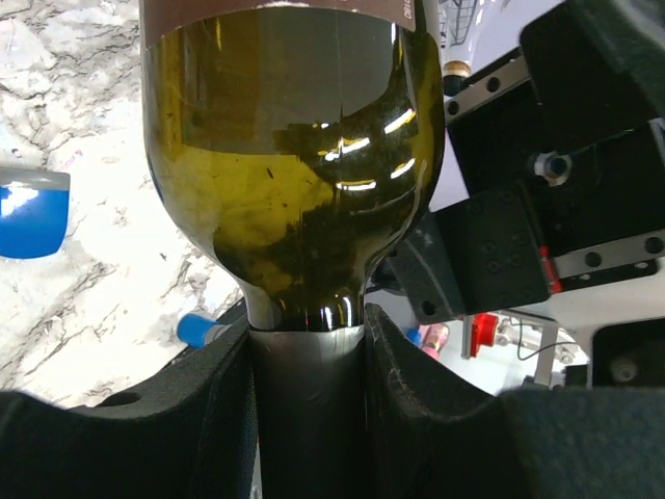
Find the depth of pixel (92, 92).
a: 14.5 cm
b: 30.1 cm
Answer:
b
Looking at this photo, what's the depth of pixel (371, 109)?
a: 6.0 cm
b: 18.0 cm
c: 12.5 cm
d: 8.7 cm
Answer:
d
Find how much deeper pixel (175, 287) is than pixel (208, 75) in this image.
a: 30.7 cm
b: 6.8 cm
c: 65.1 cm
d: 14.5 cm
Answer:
a
